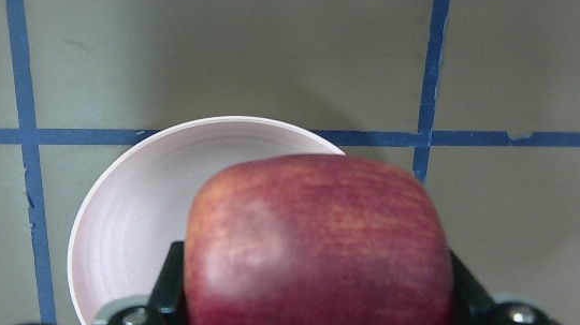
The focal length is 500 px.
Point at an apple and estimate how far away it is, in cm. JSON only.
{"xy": [319, 281], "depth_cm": 11.3}
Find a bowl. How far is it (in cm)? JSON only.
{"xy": [132, 213], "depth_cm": 30.4}
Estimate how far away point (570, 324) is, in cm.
35.8
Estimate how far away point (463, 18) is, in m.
0.290
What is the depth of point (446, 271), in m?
0.123
